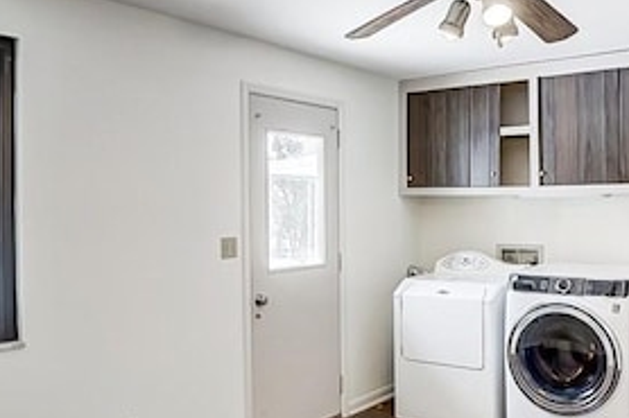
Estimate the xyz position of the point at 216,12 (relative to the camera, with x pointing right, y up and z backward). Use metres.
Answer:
(-0.47, 0.95, -3.46)

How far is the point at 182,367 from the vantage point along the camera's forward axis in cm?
359

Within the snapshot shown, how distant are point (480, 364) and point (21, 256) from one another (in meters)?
2.63

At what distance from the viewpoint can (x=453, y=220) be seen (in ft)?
17.3

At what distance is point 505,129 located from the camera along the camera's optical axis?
15.5 ft

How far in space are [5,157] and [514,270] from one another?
3.07 metres

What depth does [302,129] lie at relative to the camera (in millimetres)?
4380

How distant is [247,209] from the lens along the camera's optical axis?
13.0ft

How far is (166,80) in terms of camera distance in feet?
11.6

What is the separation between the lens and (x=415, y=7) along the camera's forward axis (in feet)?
8.23

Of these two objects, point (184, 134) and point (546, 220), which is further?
point (546, 220)

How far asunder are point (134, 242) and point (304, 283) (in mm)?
1295

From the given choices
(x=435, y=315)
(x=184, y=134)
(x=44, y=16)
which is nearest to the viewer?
(x=44, y=16)

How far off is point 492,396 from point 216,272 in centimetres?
182

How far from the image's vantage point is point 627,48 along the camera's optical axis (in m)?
4.11

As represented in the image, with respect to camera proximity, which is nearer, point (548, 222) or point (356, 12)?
point (356, 12)

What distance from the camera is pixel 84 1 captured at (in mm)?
3190

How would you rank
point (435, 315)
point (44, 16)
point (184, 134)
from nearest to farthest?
1. point (44, 16)
2. point (184, 134)
3. point (435, 315)

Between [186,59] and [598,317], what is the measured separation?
8.45 feet

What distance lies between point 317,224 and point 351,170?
19.6 inches

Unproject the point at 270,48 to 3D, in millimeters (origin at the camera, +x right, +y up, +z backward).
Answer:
(-246, 932, -4129)

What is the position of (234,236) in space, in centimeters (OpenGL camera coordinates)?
(-43, -15, -388)

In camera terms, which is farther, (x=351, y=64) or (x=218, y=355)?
(x=351, y=64)
